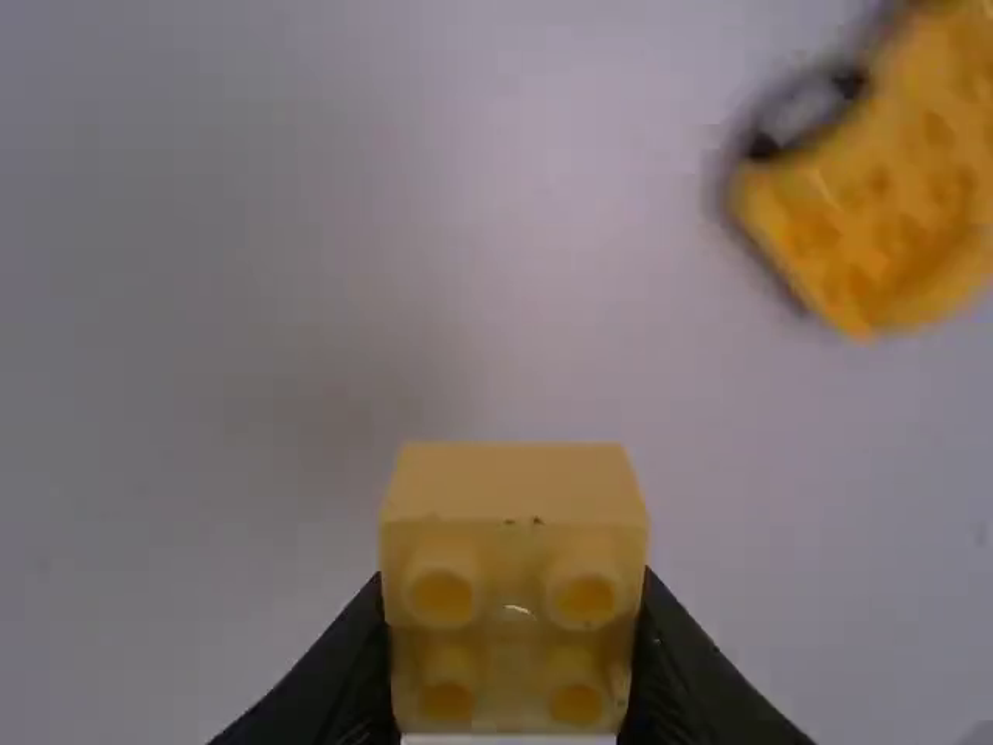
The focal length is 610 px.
planar fingertip move to the yellow four-stud brick near (515, 486) ... 0.0 inches to the right, 0.9 inches up
the yellow four-stud brick near (515, 486) depth estimate ... 3.3 inches
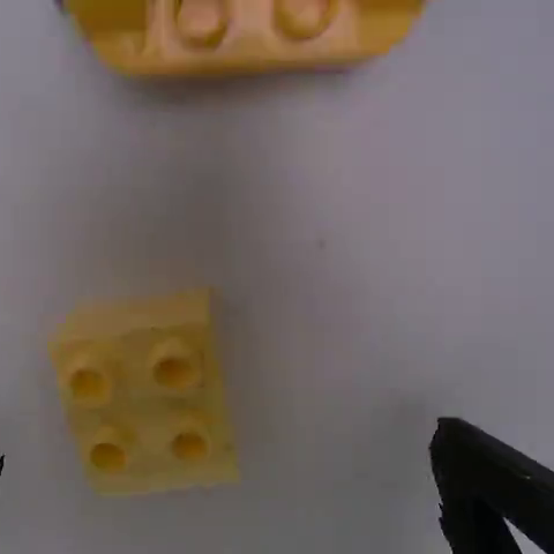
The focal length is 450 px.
planar fingertip move to the yellow block ... 0.5 inches to the left, 0.5 inches up
the yellow block depth estimate ... 3.5 inches
